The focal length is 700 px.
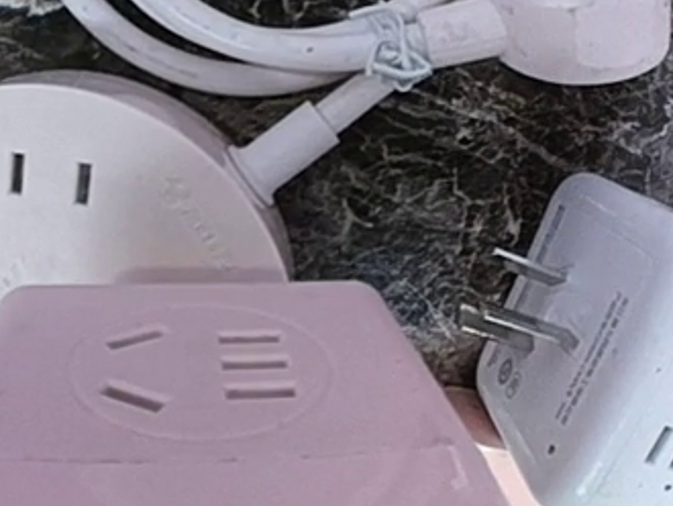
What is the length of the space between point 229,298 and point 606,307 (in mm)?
67

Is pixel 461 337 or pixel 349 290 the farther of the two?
pixel 461 337

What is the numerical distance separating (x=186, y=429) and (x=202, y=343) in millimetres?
19

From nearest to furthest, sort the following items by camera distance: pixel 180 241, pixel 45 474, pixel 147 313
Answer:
pixel 45 474 → pixel 147 313 → pixel 180 241

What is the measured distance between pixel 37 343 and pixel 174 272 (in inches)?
1.70

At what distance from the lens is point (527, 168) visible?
0.155 m

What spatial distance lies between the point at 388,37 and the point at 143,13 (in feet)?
0.168

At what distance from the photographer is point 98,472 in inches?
2.41

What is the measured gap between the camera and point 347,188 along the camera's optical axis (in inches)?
5.99

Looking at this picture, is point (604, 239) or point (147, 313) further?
point (604, 239)

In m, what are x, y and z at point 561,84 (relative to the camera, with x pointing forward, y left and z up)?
(0.150, -0.052, 0.037)

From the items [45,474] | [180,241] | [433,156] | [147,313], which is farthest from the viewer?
[433,156]

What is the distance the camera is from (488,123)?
15.1 centimetres

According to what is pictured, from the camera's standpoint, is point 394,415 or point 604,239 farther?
point 604,239

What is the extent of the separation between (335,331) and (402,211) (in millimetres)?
67

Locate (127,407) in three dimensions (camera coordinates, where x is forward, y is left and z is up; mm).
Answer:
(72, 22, -17)

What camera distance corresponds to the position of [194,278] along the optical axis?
12.3 cm

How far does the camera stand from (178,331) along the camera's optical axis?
0.089 meters

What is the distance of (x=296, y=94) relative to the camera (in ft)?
0.475

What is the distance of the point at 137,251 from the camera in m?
0.121

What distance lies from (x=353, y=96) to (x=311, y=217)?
0.031m

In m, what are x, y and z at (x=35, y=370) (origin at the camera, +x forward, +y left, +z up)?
(0.075, 0.035, -0.014)

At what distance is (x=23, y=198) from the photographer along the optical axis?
11.6 centimetres
